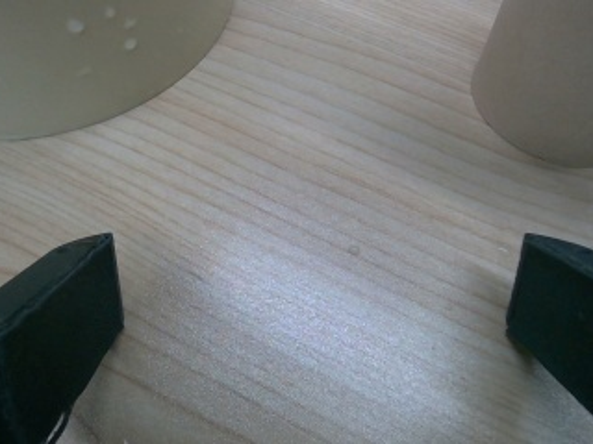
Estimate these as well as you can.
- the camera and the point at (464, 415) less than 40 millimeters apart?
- nope
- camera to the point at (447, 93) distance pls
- 131 millimeters
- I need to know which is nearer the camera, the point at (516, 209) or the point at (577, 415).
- the point at (577, 415)
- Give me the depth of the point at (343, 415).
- 89 millimeters
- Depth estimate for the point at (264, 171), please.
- 115 millimeters
